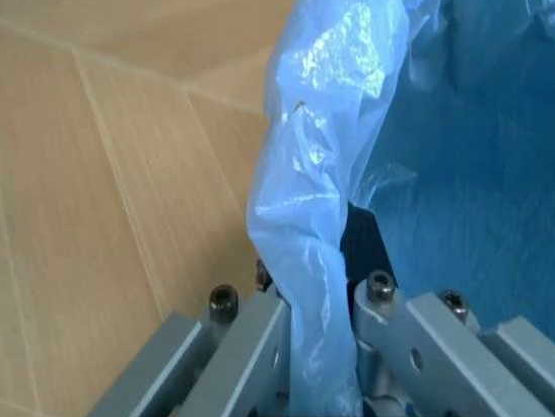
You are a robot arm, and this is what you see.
Q: How far is point <102, 59> from where the picture was taken?
A: That's 553mm.
Q: depth from camera for point <150, 88>
A: Looks like 541mm.
Q: Roughly how far is point <184, 105> from point <232, 186> in the actual scene?
A: Around 140mm, point to point.
Q: Is it point <184, 105> or point <55, 333> that's closer to the camera?
A: Point <55, 333> is the nearer one.
Q: Roughly how far is point <251, 14> from point <150, 88> in the actual scene?
A: ~235mm
